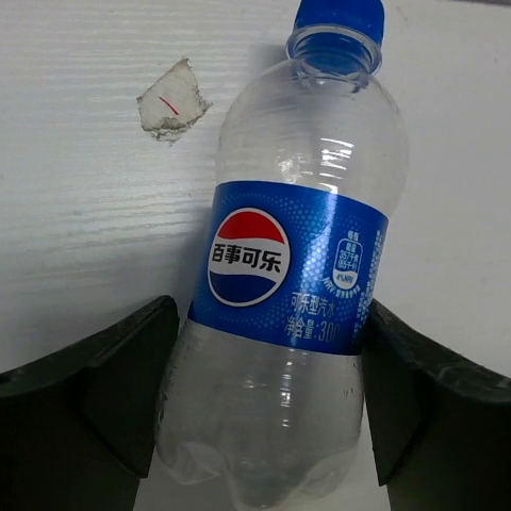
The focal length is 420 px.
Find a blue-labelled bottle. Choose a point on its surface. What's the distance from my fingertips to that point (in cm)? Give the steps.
Where the fingertips would meet: pixel (265, 306), depth ≈ 14.9 cm
Blue-labelled bottle: pixel (261, 412), depth ≈ 10.5 cm
Ahead = object depth − fingertip depth = 10.5 − 14.9 = -4.4 cm
Right of the fingertips ≈ 0.1 cm
Down from the fingertips ≈ 2.2 cm
Distance = √(ahead² + right² + down²) = √((-4.4)² + 0.1² + 2.2²) = 4.9 cm
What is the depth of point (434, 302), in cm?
18.1
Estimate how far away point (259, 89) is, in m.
0.126
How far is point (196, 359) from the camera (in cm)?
11.3
